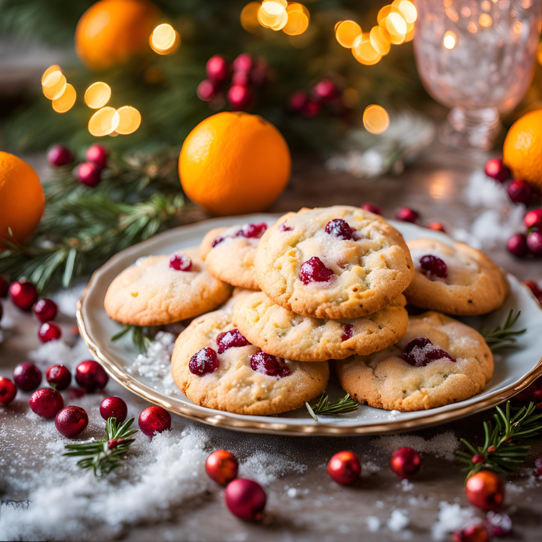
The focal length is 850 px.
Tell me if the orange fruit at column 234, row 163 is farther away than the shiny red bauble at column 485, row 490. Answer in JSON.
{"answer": true}
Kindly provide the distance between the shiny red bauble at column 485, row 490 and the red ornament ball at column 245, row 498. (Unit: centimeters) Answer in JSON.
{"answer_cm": 9.1}
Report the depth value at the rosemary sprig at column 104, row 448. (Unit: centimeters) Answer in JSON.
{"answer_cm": 35.6}
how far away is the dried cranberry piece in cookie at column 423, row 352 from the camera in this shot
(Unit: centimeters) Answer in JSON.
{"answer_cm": 36.8}
